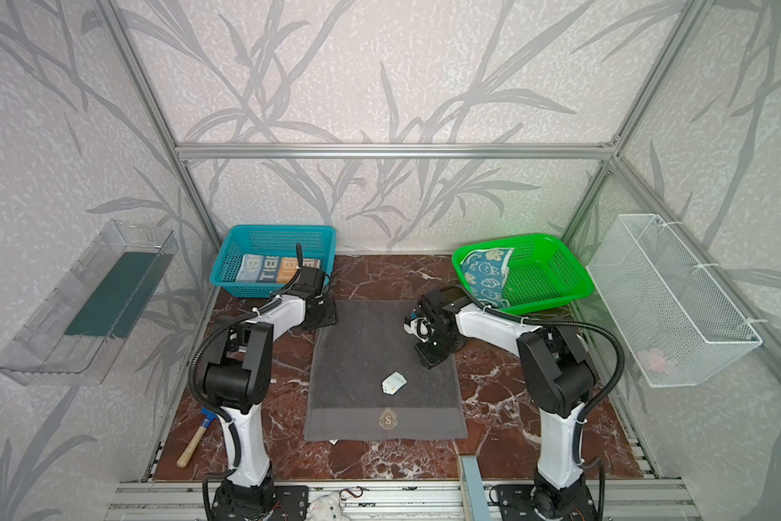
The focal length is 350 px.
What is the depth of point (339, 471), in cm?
79.9
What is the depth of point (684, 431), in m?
0.78
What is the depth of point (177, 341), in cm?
101.8
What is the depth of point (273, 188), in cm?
107.9
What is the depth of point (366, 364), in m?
0.96
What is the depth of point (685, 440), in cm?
77.9
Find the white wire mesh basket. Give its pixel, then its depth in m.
(681, 330), 0.637 m
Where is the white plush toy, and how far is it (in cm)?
(326, 515), 70.7 cm
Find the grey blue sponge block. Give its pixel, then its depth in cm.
(479, 510), 69.8 cm
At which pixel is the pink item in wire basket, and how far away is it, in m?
(654, 359), 0.738 m
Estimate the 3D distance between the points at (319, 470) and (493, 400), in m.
0.46
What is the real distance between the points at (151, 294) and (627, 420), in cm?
117.8
